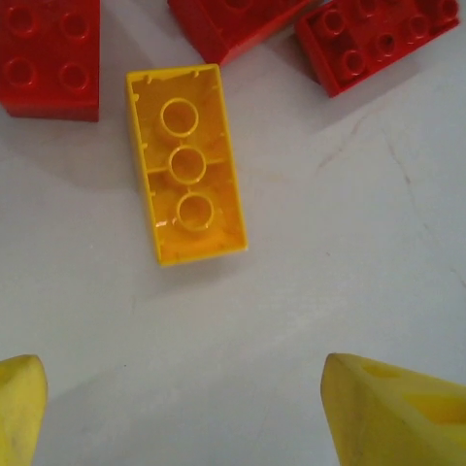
Query: After rotating the image 180 degrees, is the red lego brick located at 48,38 on the right or left of the yellow brick located at 178,111?
Result: Right.
Query: A person stands across from the camera looking straight at it. To that person, is the yellow brick located at 178,111 on the right or left side of the red lego brick located at 48,38?
Result: Left.
